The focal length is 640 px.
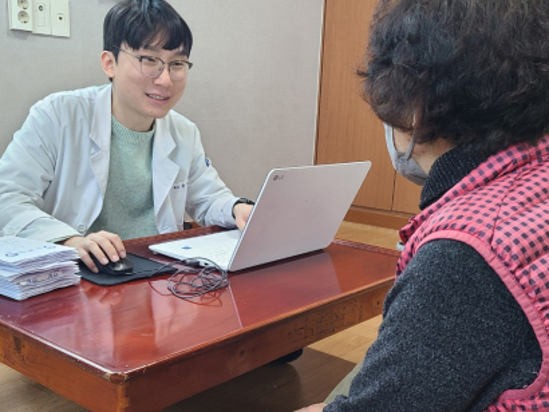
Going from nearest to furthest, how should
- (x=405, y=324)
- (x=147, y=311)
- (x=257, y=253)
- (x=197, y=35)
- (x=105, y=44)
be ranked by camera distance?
(x=405, y=324), (x=147, y=311), (x=257, y=253), (x=105, y=44), (x=197, y=35)

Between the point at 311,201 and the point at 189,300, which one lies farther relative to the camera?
the point at 311,201

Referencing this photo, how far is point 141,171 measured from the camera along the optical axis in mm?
1906

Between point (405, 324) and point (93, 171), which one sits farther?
point (93, 171)

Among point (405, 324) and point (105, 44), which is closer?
point (405, 324)

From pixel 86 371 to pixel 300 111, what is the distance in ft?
10.7

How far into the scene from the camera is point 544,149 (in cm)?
75

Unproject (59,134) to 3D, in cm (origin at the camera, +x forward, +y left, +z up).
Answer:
(177, 59, 19)

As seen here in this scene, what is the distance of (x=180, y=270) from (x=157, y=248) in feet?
0.48

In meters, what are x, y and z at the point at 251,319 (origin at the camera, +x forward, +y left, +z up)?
(1.15, 0.04, -0.21)

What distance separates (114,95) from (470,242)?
56.4 inches

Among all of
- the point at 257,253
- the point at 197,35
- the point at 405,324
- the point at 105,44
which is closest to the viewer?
the point at 405,324

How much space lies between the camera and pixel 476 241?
63 cm

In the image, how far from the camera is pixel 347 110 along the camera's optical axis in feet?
13.4

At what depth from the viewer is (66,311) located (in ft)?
3.76

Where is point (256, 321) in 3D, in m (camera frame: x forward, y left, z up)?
(1.14, 0.03, -0.21)

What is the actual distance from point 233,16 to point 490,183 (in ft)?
9.61

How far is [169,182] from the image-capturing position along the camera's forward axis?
1902 mm

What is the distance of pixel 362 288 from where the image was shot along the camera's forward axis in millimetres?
1390

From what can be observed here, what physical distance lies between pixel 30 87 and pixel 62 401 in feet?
4.85

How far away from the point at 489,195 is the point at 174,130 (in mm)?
1451

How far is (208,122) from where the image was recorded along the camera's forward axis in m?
3.39

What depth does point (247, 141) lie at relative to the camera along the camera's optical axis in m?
3.69
